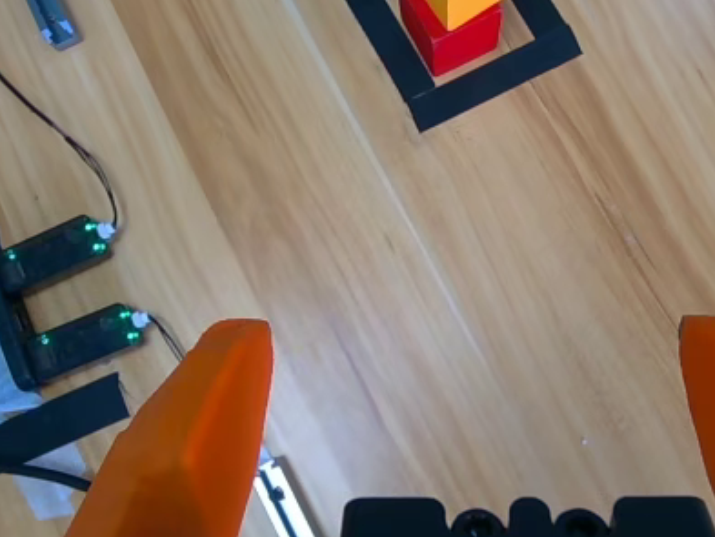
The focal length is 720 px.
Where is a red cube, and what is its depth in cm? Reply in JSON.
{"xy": [446, 50], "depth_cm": 37.3}
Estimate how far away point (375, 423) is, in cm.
36.7
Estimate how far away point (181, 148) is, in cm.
38.9
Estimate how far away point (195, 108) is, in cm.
39.2
